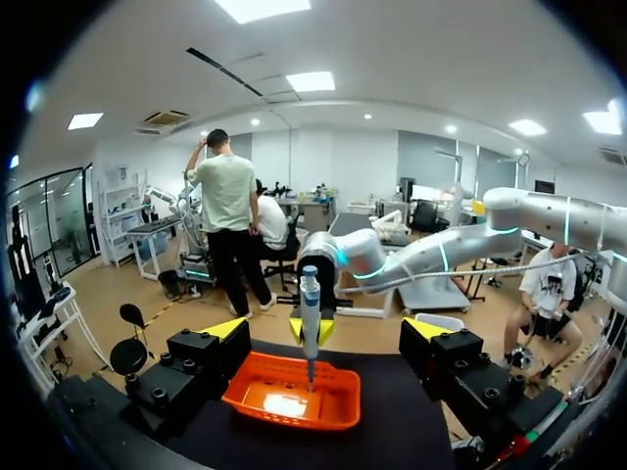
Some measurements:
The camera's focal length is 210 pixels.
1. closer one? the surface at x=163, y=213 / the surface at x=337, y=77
The surface at x=337, y=77.
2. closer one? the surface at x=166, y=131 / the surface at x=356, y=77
The surface at x=356, y=77.
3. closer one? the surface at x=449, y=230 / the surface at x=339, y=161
The surface at x=449, y=230.
